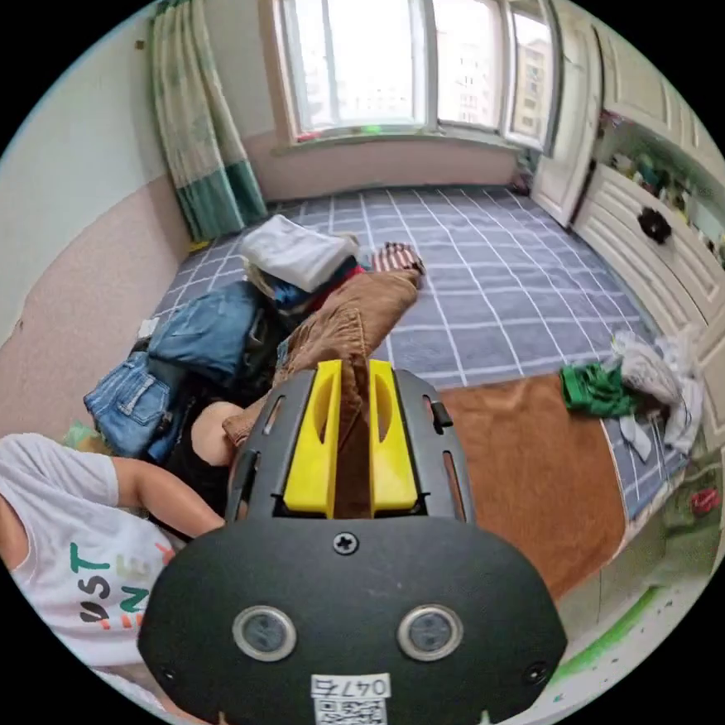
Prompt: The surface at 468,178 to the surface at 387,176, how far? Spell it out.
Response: Two feet.

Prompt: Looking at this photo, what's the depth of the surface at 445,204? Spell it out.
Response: Four feet.

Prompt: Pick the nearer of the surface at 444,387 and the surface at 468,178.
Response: The surface at 444,387.

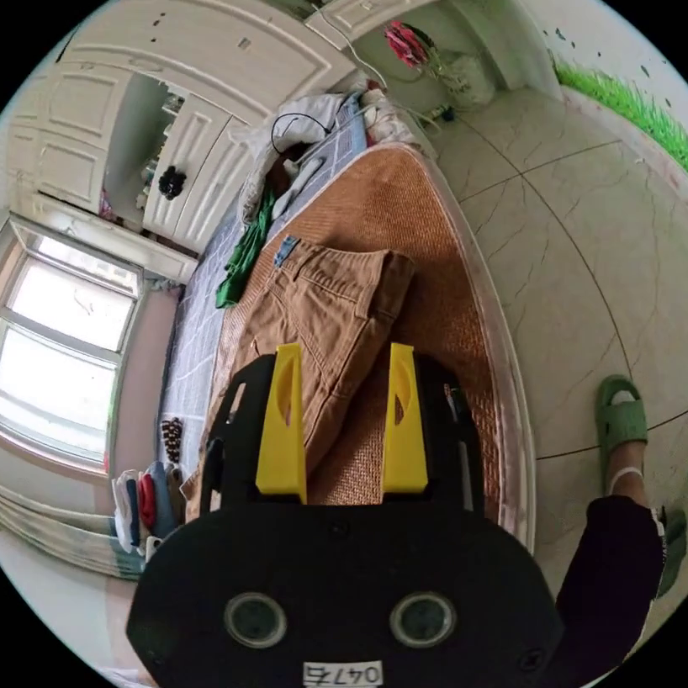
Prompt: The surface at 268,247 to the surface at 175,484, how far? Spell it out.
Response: Three feet.

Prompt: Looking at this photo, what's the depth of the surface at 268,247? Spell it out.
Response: Two feet.

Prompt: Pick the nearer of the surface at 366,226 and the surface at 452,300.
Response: The surface at 452,300.

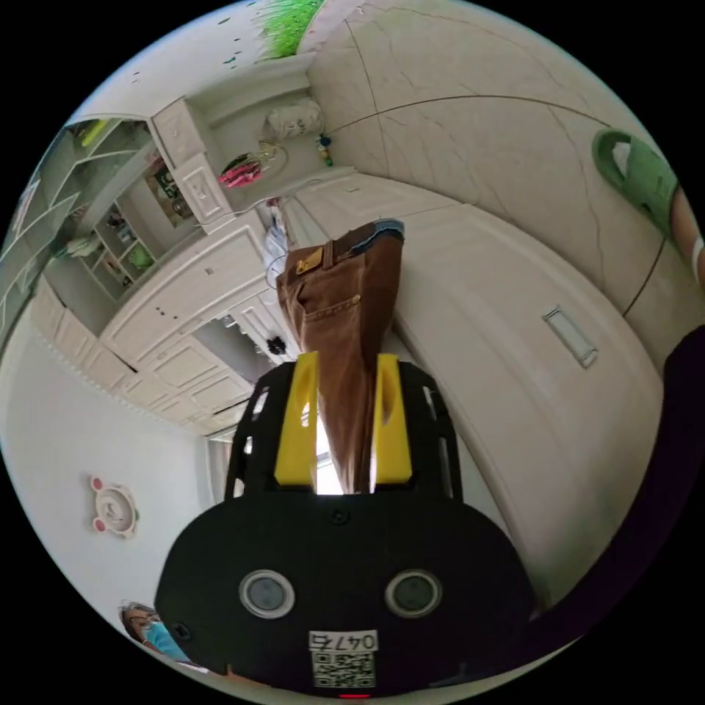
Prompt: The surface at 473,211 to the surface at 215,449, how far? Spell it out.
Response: Thirteen feet.

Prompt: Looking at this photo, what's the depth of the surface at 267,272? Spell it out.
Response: Four feet.

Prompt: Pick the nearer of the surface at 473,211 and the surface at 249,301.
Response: The surface at 473,211.

